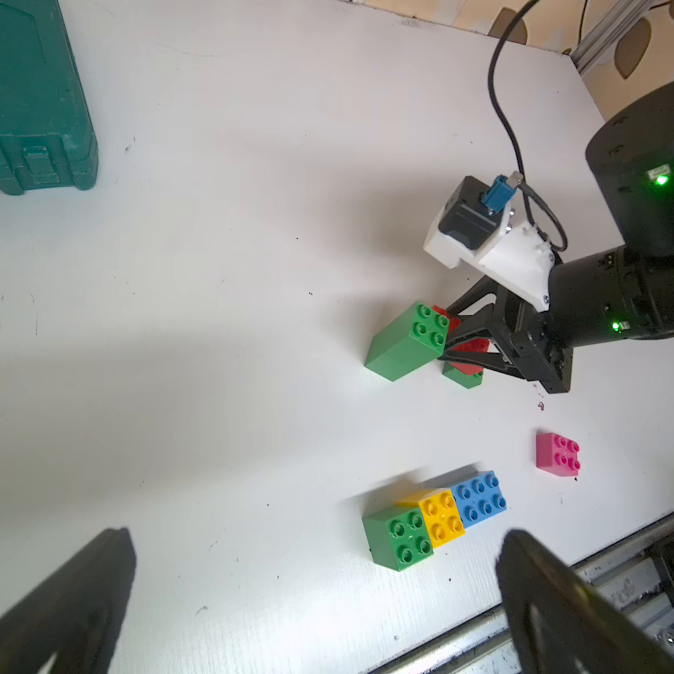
Would the small green brick at column 469, row 382 be in the half of this photo touching the neighbouring image if the neighbour went on the right?
yes

To centre the small green brick at column 469, row 382 in a zoomed-in view, which direction should the view window pan, right or left?
right

During a left-to-right gripper sweep in the camera's view, is the yellow brick at column 438, row 509 reached before or after the gripper's present spot?
after

